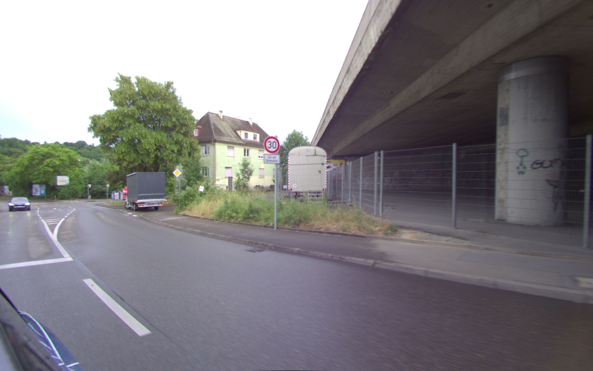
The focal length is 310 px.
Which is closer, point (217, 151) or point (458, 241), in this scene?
point (458, 241)

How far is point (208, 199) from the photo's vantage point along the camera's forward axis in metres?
18.8

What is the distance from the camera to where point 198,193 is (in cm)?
2007

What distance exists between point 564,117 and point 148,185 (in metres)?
26.3

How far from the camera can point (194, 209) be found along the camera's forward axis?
17.8 meters

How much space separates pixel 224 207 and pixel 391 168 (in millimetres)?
30374

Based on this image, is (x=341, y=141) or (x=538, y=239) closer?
(x=538, y=239)

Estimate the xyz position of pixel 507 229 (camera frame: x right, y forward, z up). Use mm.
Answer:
(5207, 7433, -1062)

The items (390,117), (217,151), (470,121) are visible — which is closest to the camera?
(390,117)

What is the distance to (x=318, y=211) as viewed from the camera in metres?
10.6

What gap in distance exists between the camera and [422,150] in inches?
1428

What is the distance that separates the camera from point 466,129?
68.5ft

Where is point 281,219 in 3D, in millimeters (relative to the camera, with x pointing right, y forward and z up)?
(-357, 10990, -1200)

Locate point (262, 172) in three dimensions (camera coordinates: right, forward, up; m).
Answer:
(-4.77, 49.59, 1.87)

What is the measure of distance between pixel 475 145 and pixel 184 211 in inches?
1260

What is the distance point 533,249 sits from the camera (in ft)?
19.3

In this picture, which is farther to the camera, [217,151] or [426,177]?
[217,151]

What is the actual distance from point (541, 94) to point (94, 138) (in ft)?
110

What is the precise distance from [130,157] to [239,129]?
20.5 meters

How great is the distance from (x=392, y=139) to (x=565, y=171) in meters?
18.5

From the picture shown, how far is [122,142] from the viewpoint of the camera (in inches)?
1191

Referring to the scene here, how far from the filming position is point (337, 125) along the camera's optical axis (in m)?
25.0

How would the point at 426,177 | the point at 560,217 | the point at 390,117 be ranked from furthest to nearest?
the point at 426,177
the point at 390,117
the point at 560,217
